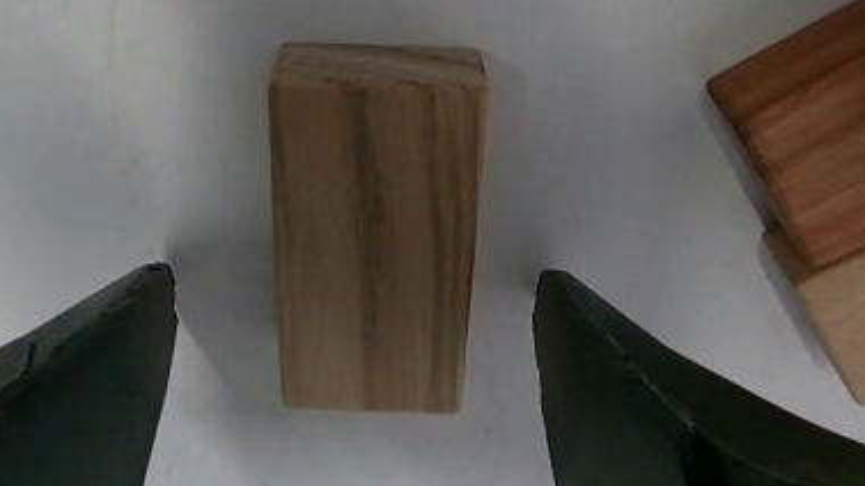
Tracing a straight line with your finger from the mid-brown rectangular wooden brick at pixel (815, 111) toward the brown wood block at pixel (377, 124), do you move right or left?
left

Sliding the mid-brown rectangular wooden brick at pixel (815, 111) straight sideways out of the frame, which way is the shorter trip, right or left?
right

